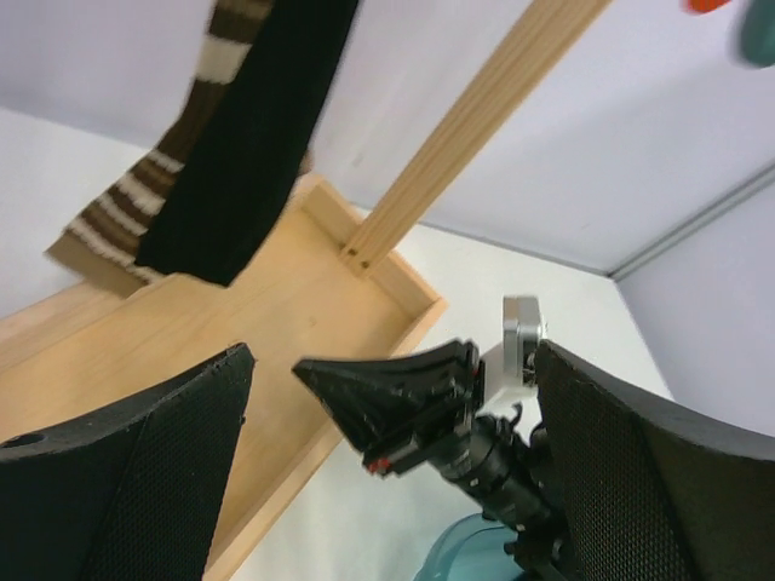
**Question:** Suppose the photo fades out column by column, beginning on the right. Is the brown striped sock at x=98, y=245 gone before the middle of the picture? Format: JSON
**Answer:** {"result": "no"}

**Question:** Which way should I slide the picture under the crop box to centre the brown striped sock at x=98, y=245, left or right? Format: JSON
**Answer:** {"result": "right"}

